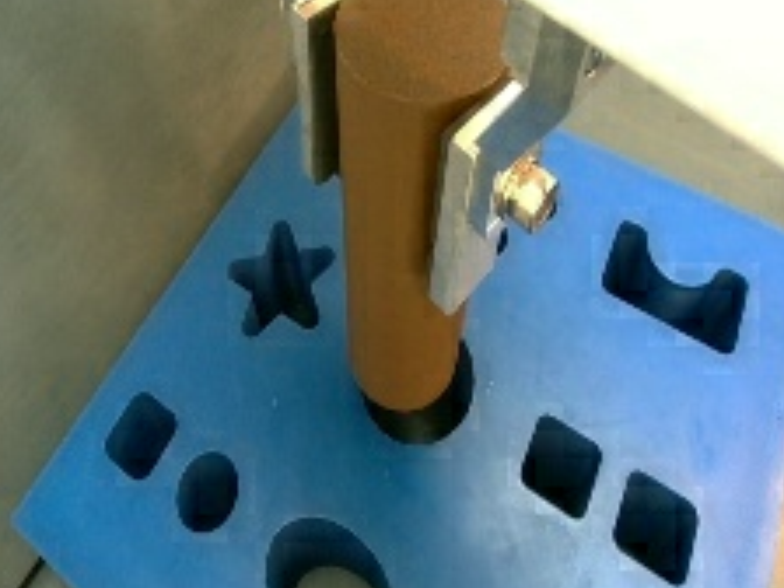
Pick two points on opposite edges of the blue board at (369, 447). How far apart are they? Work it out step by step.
True size ≈ 25.4 cm
Edges: (74, 428), (783, 474)
Size in pixels = √((783 − 74)² + (474 − 428)²) = 710 px
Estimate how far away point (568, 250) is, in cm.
22.7
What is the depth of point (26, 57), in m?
0.233
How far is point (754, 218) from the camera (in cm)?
22.7
